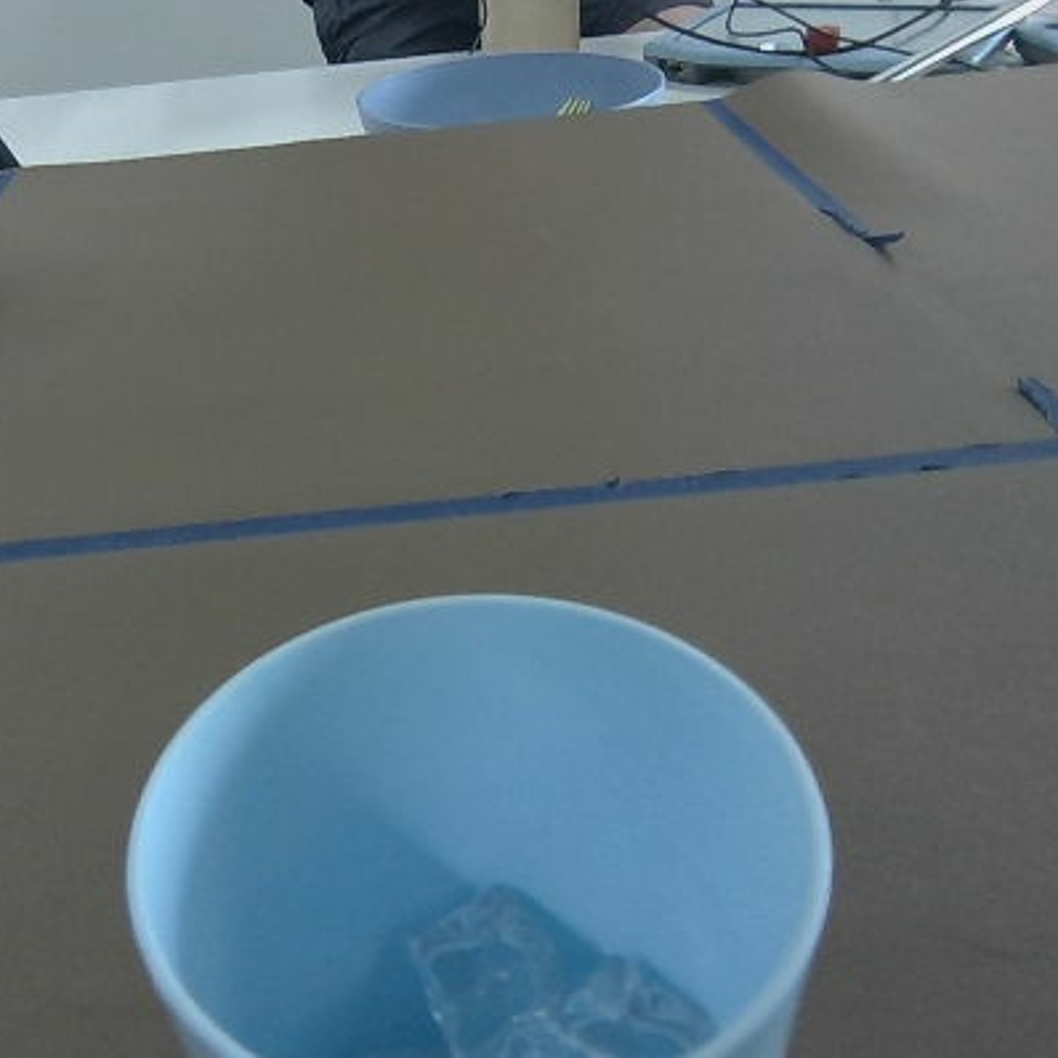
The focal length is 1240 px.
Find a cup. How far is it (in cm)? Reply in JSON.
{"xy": [434, 750], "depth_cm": 18.7}
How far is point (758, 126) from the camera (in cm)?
64.6
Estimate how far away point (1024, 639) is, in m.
0.279
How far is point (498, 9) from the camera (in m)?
1.241
